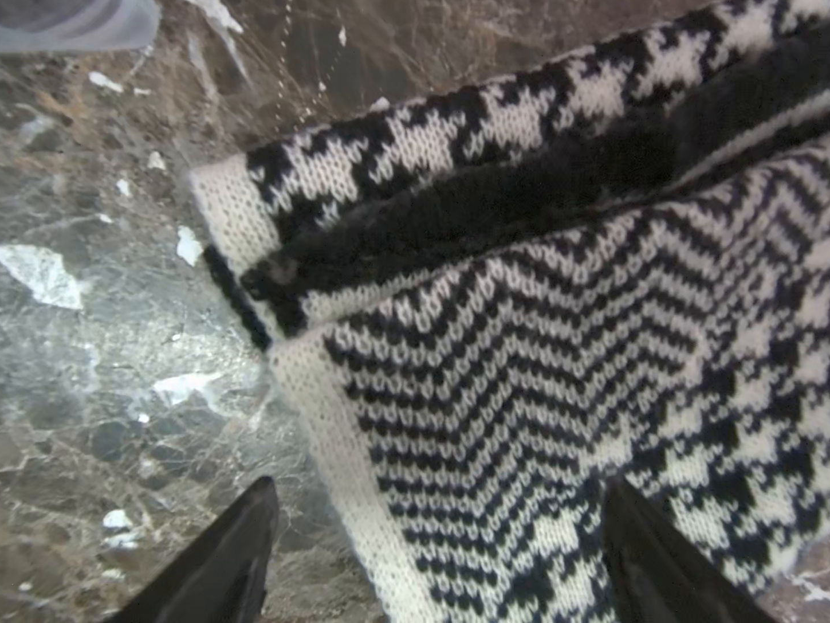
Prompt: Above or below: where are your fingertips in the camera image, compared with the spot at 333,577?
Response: Above.

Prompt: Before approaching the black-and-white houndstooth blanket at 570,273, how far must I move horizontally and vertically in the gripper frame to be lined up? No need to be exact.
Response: Right: 3cm, then up: 4cm.

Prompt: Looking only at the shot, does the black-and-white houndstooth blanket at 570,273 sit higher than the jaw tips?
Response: Yes.

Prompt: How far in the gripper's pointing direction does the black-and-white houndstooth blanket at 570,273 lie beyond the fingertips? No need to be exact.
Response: 3cm.

